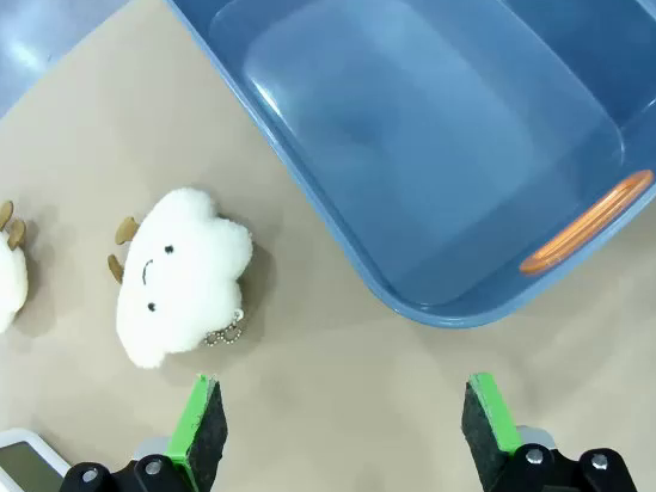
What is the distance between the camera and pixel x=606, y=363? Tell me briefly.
The distance from the camera to pixel x=606, y=363 is 215 millimeters.

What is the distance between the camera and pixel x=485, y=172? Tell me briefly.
The distance from the camera to pixel x=485, y=172 is 238 millimeters.

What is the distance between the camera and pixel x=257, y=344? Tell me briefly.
The distance from the camera to pixel x=257, y=344 is 247 millimeters.

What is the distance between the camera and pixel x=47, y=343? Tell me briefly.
The distance from the camera to pixel x=47, y=343 is 270 millimeters.

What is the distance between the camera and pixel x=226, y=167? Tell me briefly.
The distance from the camera to pixel x=226, y=167 is 269 millimeters.

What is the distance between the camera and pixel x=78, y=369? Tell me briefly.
The distance from the camera to pixel x=78, y=369 is 262 millimeters.

